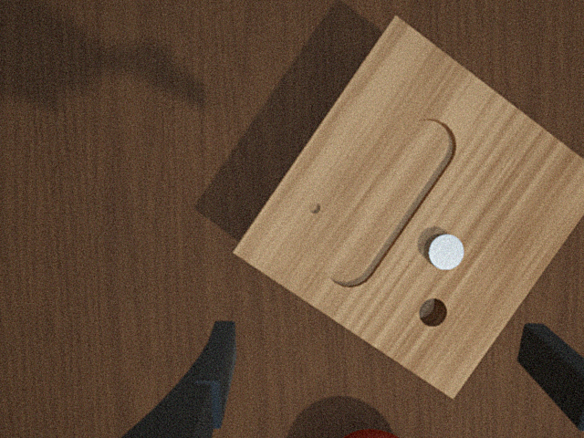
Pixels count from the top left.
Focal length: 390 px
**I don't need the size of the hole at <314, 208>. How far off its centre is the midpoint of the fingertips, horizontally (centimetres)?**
3.4

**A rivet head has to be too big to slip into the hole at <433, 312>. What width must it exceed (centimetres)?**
2.0

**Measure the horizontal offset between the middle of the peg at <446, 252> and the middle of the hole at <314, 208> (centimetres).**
9.2

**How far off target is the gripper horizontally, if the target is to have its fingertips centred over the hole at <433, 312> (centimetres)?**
9.1

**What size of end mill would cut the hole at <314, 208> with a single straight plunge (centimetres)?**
0.7

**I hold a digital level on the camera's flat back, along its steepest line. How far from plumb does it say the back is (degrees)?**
85

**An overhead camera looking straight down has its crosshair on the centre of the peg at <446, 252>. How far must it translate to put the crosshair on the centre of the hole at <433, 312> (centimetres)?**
4.4

